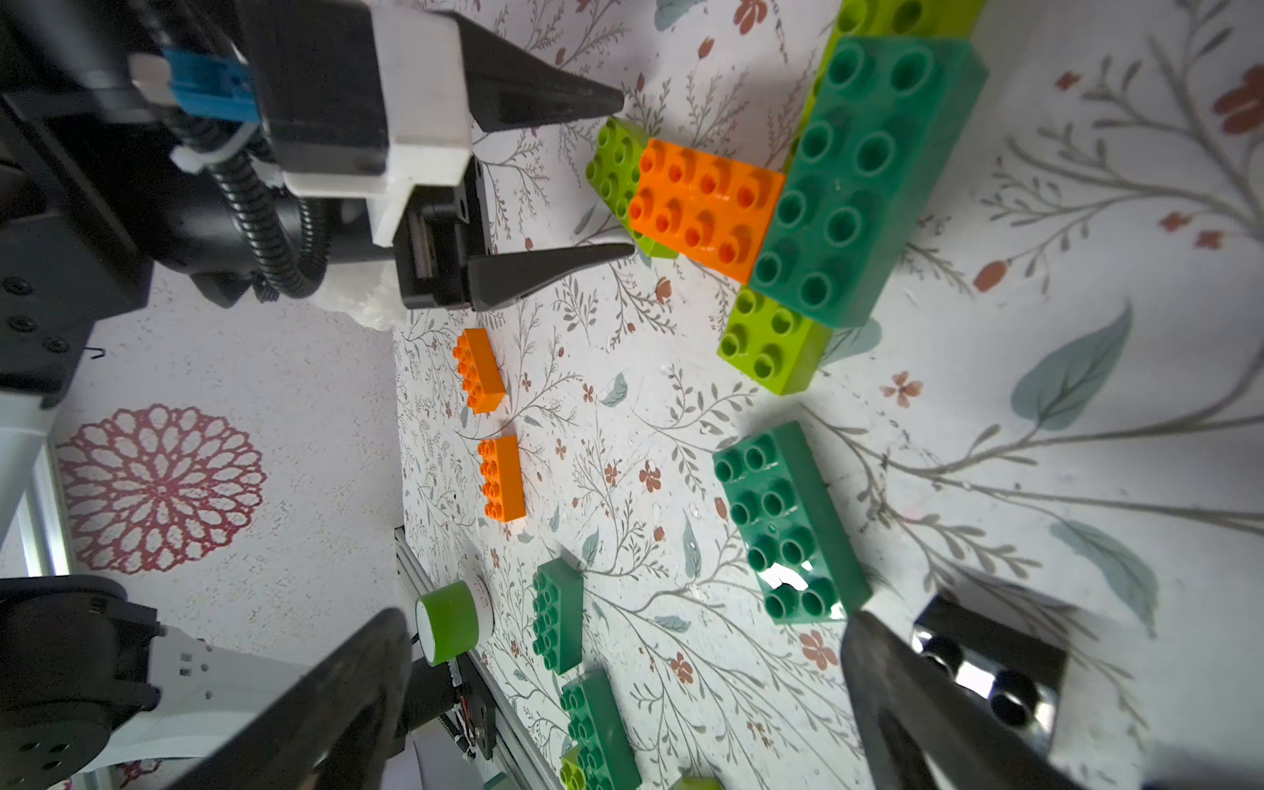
Q1. Of the two ends of the x-interval covering the loose dark green brick at <787, 521> and the black brick at <985, 670>, which, right or left, is set by the loose dark green brick at <787, 521>?
A1. Left.

Q2. If a pointer landed on the black brick at <985, 670> when it was meant for the loose dark green brick at <787, 521>, which direction would correct it, left or right?
A2. Left.

Q3. Going from the bottom of the image toward the top, which do you get to later: the loose dark green brick at <787, 521> or the black brick at <985, 670>?
A3. The loose dark green brick.

